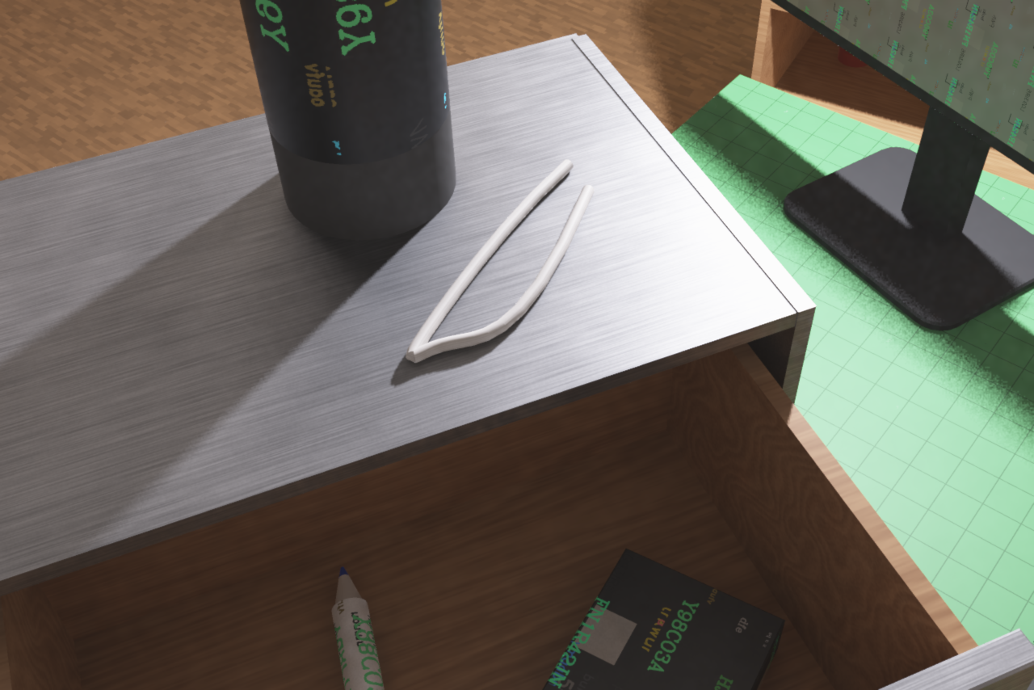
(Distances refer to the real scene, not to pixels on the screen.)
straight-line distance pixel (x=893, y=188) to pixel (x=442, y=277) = 0.803 m
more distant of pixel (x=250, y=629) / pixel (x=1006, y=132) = pixel (x=1006, y=132)
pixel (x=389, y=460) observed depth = 0.415 m
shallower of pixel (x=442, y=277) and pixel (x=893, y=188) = pixel (x=442, y=277)
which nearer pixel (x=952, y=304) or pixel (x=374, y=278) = pixel (x=374, y=278)
